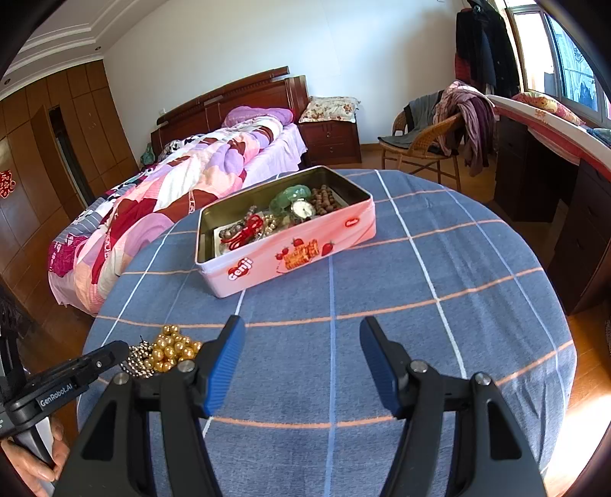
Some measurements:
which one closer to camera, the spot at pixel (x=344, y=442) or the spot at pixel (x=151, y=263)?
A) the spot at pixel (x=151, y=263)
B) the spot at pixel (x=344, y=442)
B

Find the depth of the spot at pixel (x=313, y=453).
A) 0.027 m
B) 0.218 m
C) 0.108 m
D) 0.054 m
C

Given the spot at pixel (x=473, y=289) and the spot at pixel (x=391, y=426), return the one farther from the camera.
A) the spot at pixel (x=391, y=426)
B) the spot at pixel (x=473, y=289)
B

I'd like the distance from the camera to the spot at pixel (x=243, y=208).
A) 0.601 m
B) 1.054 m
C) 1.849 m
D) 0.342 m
D

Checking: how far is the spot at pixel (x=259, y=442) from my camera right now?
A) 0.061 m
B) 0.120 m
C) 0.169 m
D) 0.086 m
B

